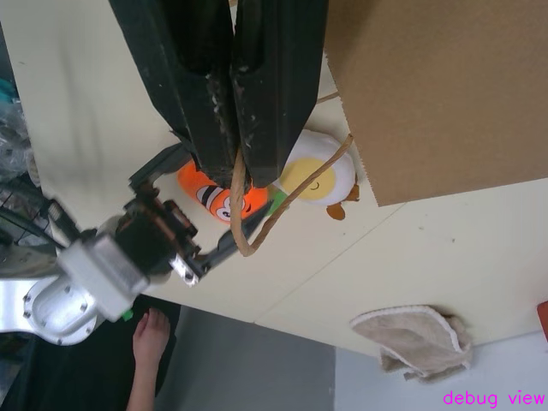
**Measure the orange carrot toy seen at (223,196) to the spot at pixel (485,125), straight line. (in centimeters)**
27.0 cm.

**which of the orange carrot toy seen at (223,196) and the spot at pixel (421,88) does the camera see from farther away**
The orange carrot toy seen at (223,196).

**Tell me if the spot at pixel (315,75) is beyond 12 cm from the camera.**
No.

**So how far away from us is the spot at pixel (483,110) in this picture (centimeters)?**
10.0 cm.

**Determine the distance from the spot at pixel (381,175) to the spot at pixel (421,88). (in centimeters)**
3.3 cm.

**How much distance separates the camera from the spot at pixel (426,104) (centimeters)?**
10.1 cm.

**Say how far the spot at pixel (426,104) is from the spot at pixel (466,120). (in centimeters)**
1.4 cm.

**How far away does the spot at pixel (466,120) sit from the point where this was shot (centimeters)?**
10.3 cm.

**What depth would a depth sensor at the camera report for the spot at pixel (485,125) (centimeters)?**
10.3 cm.

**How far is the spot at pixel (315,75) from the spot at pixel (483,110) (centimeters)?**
6.9 cm.

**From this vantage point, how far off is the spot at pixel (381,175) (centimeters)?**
12.1 cm.

